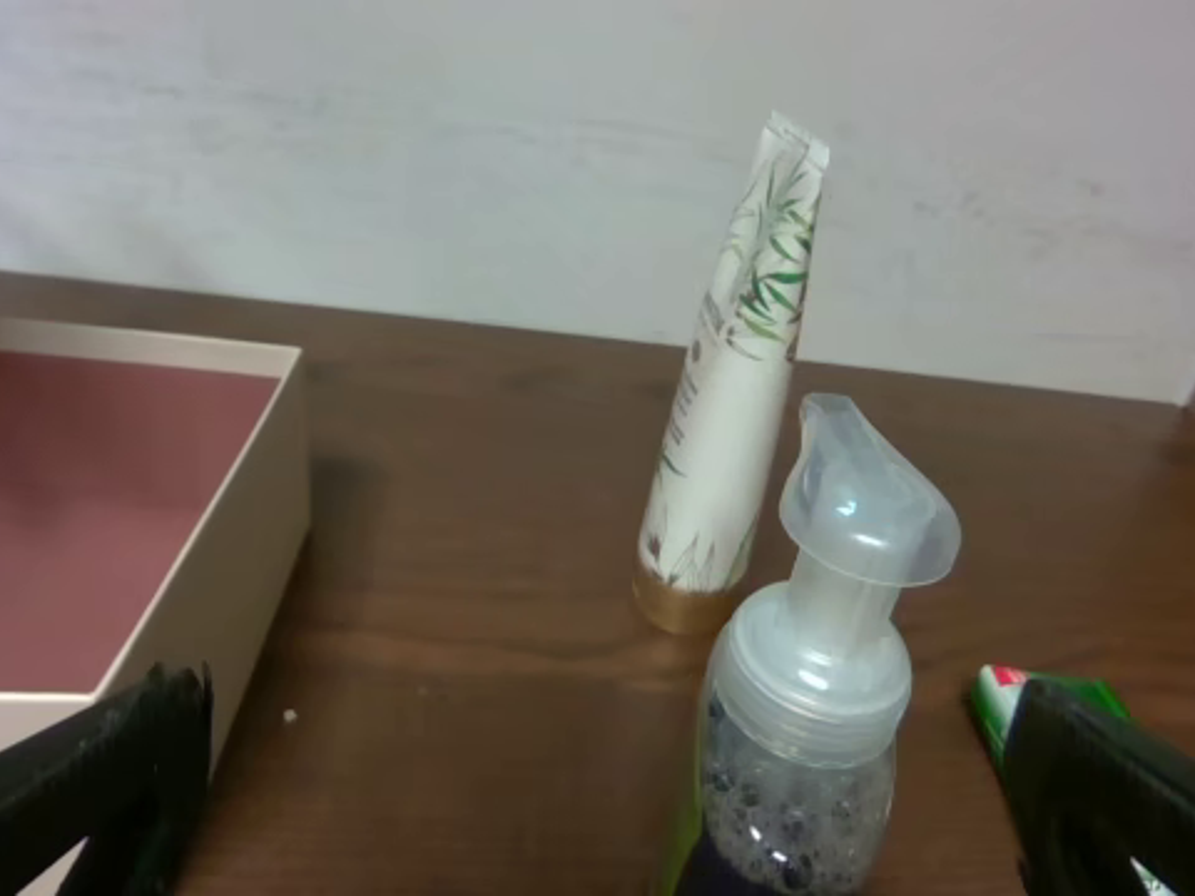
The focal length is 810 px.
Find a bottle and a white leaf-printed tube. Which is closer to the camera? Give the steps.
Bottle: at (807, 670), depth ≈ 16.6 cm
White leaf-printed tube: at (698, 531), depth ≈ 32.6 cm
Compare the depths: 16.6 < 32.6
Answer: bottle
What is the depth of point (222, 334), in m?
0.541
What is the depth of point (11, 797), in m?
0.065
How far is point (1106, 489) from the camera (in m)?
0.526
